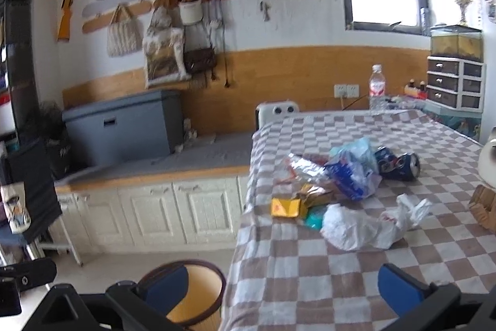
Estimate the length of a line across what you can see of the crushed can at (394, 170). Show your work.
Physical size ≈ 5.2 cm
Opposite edges: (392, 180), (398, 155)
Size in pixels = sqrt((398 - 392)^2 + (180 - 155)^2) = 26 px
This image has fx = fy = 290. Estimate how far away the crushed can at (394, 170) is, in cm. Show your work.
Depth = focal length * physical size / size in pixels = 290 * 5.2 / 26 = 58.0 cm
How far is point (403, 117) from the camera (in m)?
1.054
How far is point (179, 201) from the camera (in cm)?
149.5
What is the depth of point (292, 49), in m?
1.723
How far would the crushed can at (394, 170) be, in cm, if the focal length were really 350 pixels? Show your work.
Depth = focal length * physical size / size in pixels = 350 * 5.2 / 26 = 70.0 cm
